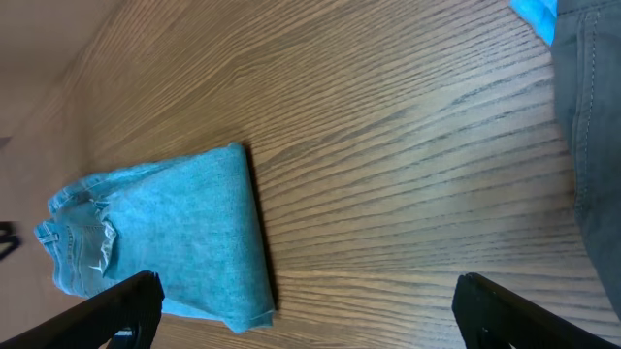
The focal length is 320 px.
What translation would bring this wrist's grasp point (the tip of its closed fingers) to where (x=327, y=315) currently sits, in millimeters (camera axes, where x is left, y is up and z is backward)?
(-19, -101, -204)

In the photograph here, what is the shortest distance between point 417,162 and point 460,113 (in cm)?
4.3

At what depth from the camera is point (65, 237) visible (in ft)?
1.935

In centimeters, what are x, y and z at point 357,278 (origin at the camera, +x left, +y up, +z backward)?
(-4.3, -9.1, -27.2)

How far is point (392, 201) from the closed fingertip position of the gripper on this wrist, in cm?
16.2

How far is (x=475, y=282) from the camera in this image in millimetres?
84

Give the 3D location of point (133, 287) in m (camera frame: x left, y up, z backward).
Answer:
(0.045, -0.029, -0.080)

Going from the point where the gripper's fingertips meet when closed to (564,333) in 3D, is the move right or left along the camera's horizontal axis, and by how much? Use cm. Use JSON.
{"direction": "right", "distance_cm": 4.8}

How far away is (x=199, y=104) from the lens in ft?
1.171

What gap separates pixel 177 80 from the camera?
0.374 metres

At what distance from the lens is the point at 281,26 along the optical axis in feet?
0.905

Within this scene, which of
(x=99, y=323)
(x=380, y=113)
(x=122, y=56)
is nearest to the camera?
(x=99, y=323)

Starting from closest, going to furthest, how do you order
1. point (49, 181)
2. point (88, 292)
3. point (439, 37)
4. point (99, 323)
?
point (99, 323), point (439, 37), point (88, 292), point (49, 181)

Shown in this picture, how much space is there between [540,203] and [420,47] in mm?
125

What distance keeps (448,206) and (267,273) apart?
0.665ft

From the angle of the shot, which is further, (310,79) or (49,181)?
(49,181)

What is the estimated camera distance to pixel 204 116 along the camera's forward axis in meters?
0.356

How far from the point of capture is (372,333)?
273 mm

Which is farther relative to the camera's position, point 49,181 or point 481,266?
point 49,181

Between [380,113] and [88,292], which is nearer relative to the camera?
[380,113]

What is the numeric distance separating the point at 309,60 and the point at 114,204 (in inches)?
15.02

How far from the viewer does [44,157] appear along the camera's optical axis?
69.4 cm

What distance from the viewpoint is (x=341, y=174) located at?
265 mm

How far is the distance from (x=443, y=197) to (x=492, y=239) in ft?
0.133

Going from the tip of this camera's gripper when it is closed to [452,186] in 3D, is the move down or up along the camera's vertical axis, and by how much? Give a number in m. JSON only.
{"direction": "up", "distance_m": 0.026}

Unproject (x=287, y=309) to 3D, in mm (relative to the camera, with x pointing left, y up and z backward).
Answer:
(21, -143, -328)

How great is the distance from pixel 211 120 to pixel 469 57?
0.259 m
